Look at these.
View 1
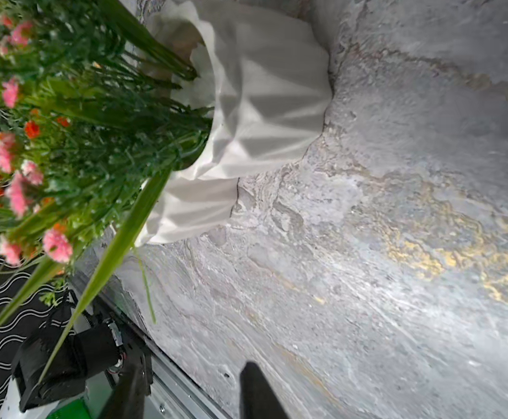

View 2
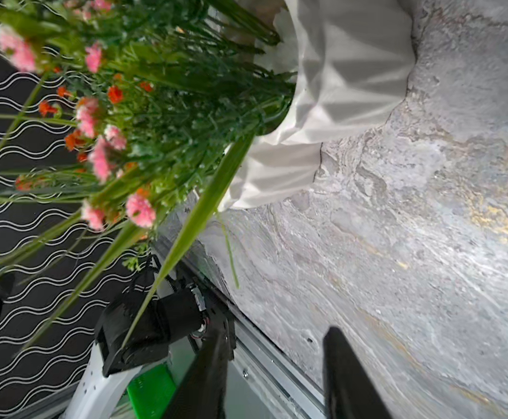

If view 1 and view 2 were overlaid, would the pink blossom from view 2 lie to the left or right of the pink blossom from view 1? right
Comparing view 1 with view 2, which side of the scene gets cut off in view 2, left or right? right
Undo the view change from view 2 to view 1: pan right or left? left
